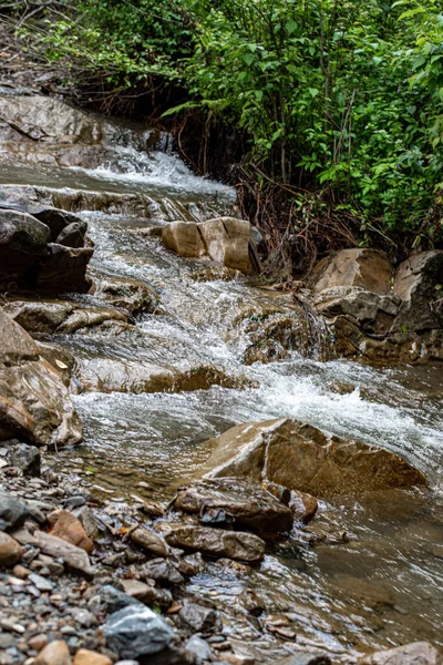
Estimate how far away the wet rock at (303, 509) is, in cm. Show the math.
Edges: (303, 492), (303, 524)
True size ≈ 17.6 cm
Size in pixels = 524 − 492 = 32 px
Focal length ≈ 640 px
Distance = focal length × true size / size in pixels = 640 × 17.6 / 32 = 352.0 cm
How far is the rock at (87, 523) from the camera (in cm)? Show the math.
Edges: (77, 507), (97, 537)
True size ≈ 14.6 cm
Size in pixels = √((97 − 77)² + (537 − 507)²) = 36 px
Distance = focal length × true size / size in pixels = 640 × 14.6 / 36 = 259.6 cm
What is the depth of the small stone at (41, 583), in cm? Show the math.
Edges: (28, 575), (52, 590)
True size ≈ 9.4 cm
Size in pixels = √((52 − 28)² + (590 − 575)²) = 28 px
Distance = focal length × true size / size in pixels = 640 × 9.4 / 28 = 214.9 cm
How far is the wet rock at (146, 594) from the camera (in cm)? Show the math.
Edges: (119, 583), (172, 602)
True size ≈ 20.4 cm
Size in pixels = √((172 − 119)² + (602 − 583)²) = 56 px
Distance = focal length × true size / size in pixels = 640 × 20.4 / 56 = 233.1 cm
